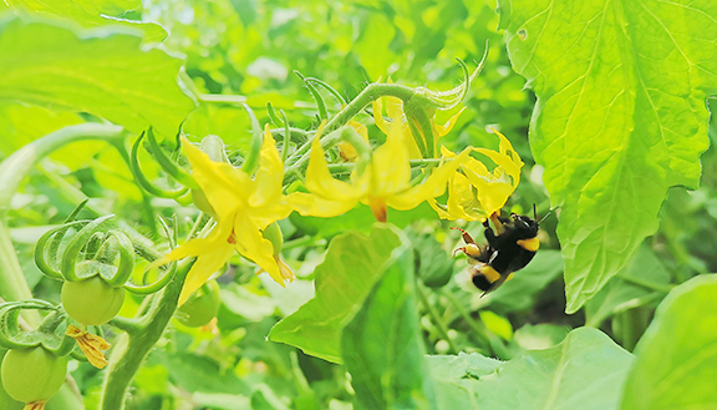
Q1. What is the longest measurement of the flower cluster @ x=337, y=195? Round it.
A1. 0.07 m

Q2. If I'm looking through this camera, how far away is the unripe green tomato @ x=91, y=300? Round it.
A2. 0.15 m

